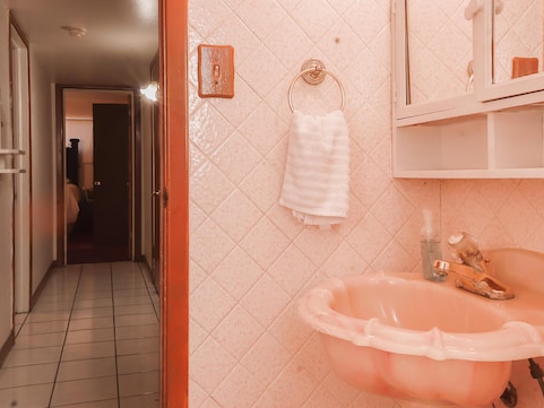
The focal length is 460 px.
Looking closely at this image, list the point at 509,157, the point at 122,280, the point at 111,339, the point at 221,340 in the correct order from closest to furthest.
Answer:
the point at 509,157 < the point at 221,340 < the point at 111,339 < the point at 122,280

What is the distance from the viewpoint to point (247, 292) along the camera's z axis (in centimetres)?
150

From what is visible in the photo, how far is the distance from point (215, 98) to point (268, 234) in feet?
1.53

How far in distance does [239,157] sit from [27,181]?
3.17 m

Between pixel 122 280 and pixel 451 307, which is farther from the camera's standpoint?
pixel 122 280

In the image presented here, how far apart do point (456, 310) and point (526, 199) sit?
1.29 feet

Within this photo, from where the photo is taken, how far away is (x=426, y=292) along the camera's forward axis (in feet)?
4.60

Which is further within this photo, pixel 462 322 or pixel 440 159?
pixel 440 159

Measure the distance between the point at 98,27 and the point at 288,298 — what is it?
3271mm

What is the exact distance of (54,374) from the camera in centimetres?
251

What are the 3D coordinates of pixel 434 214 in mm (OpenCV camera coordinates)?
(589, 37, 1696)

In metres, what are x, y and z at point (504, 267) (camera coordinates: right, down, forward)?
(0.70, 0.19, 1.42)

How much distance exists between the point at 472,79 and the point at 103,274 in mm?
4660

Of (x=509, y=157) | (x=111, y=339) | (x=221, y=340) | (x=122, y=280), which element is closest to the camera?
(x=509, y=157)

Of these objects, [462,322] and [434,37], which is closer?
[462,322]

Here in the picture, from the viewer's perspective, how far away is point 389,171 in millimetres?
1651

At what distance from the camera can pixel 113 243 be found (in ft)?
21.4

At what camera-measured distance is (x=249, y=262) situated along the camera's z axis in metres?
1.49

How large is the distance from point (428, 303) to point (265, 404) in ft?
2.02

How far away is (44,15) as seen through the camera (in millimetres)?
3488

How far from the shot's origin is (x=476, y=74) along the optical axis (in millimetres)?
1265

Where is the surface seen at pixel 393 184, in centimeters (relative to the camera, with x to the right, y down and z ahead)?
(43, -7, 166)

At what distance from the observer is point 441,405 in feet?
3.38
